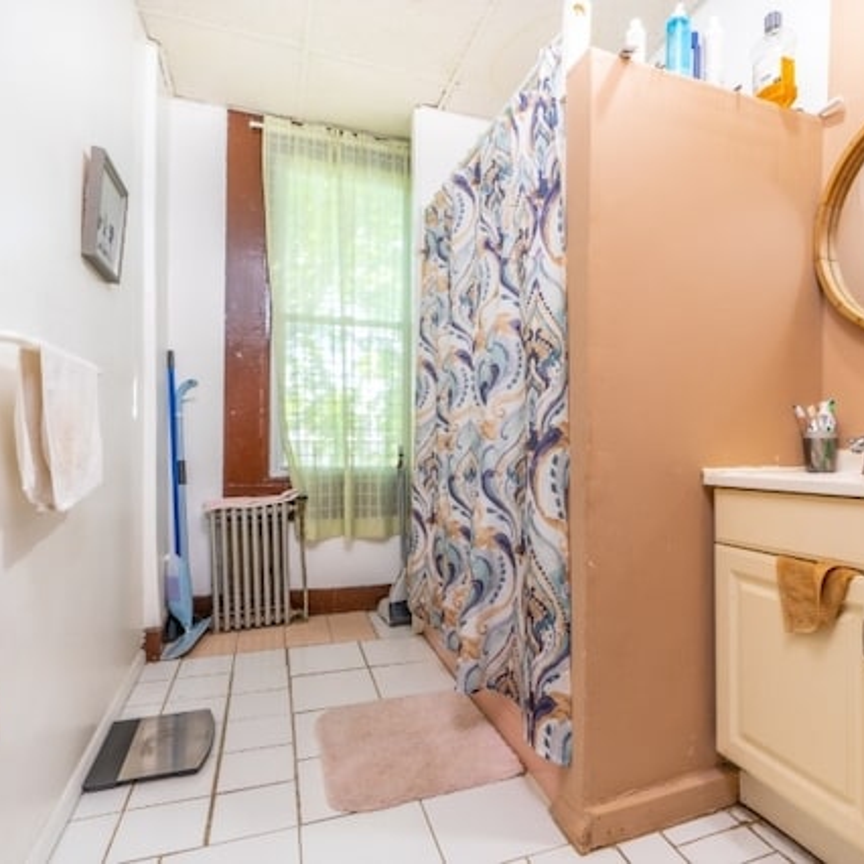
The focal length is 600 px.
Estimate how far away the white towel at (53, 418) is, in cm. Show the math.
Endpoints: (53, 346), (62, 512)
Real size ≈ 33.7 cm
Size in the image = √((62 − 53)² + (512 − 346)²) = 166 px
Distance from the camera = focal length × real size / size in the image = 600 × 33.7 / 166 = 121.8 cm
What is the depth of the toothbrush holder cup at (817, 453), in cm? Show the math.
Endpoints: (820, 435), (820, 473)
Real size ≈ 9.7 cm
Size in the image = 473 − 435 = 38 px
Distance from the camera = focal length × real size / size in the image = 600 × 9.7 / 38 = 153.2 cm
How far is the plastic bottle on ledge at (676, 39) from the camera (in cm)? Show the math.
Endpoints: (679, 3), (679, 74)
Real size ≈ 18.3 cm
Size in the image = 74 − 3 = 71 px
Distance from the camera = focal length × real size / size in the image = 600 × 18.3 / 71 = 154.6 cm
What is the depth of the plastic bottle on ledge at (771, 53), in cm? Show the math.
Endpoints: (773, 10), (779, 107)
Real size ≈ 26.8 cm
Size in the image = √((779 − 773)² + (107 − 10)²) = 97 px
Distance from the camera = focal length × real size / size in the image = 600 × 26.8 / 97 = 165.8 cm
